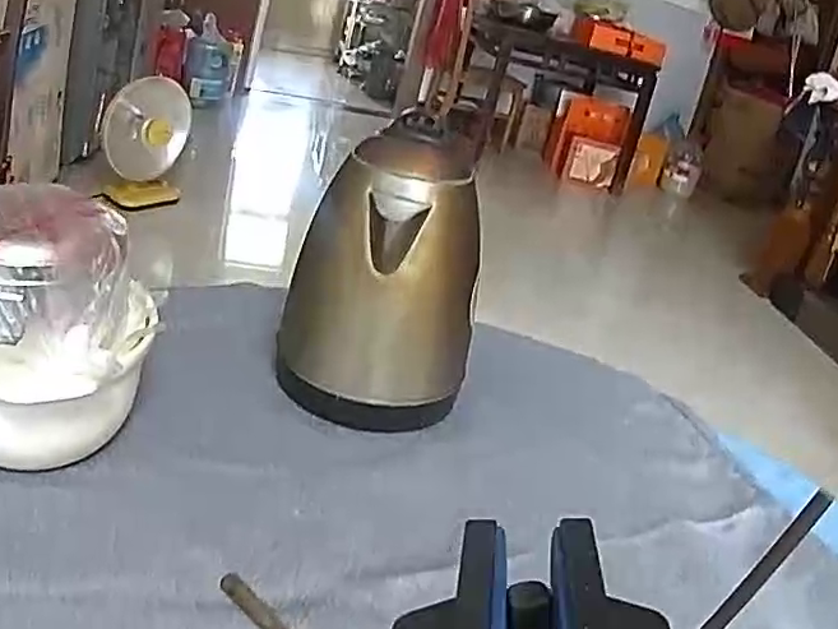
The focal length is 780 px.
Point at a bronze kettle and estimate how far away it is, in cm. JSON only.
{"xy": [378, 309], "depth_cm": 54.8}
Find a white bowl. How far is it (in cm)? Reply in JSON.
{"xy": [17, 435], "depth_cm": 40.2}
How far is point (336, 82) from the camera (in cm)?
449.5
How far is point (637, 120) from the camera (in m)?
4.088
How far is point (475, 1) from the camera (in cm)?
401.0
